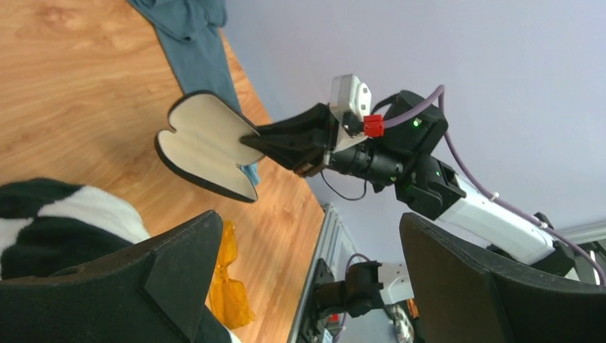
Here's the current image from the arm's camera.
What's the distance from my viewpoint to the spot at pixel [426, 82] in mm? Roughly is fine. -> Around 695 millimeters.
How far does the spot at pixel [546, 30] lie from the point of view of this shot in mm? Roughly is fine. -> Depth: 596 millimeters.
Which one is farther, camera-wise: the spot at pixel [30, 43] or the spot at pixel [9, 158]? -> It's the spot at pixel [30, 43].
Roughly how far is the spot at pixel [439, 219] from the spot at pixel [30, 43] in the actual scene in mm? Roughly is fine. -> Approximately 515 millimeters.
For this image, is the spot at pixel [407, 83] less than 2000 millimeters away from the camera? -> Yes
